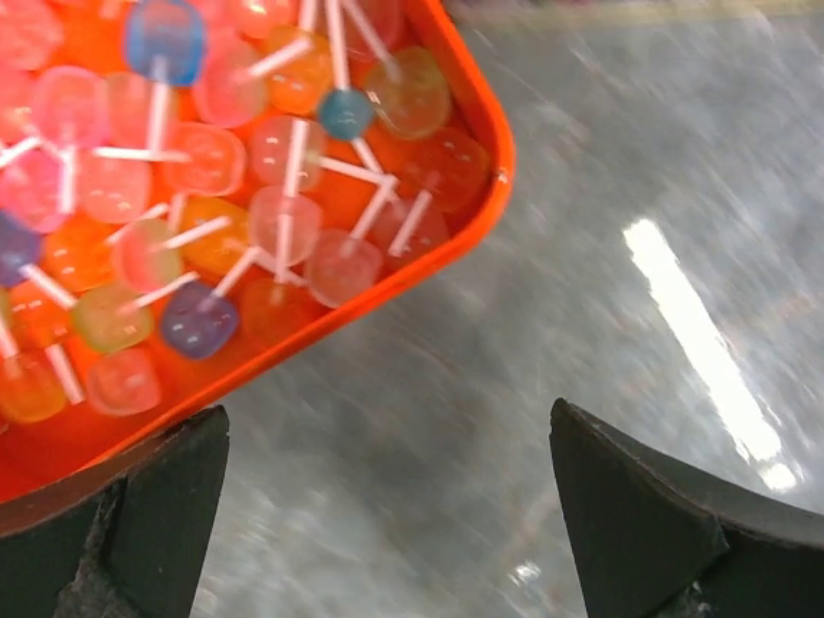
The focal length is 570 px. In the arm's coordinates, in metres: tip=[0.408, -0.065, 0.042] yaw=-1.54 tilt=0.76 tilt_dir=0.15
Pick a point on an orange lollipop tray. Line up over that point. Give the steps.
Orange lollipop tray: pixel (9, 468)
Where the gripper would land: (400, 393)
Error right in the picture ≈ -0.120 m
Error up in the picture ≈ -0.021 m
Picture right, in the arm's axes = (cos(yaw), sin(yaw)) = (cos(-1.54), sin(-1.54)) = (0.031, -1.000)
Picture up, in the arm's axes = (-sin(yaw), cos(yaw)) = (1.000, 0.031)
Move = error right × picture right + error up × picture up = -0.120 × (0.031, -1.000) + (-0.021) × (1.000, 0.031) = (-0.025, 0.119) m
Goal = tip + move = (0.408, -0.065) + (-0.025, 0.119) = (0.383, 0.054) m
Distance to move = √((-0.025)² + 0.119²) = 0.122 m
Lined up already (within 0.02 m)? 0.122 ≥ 0.02, so no
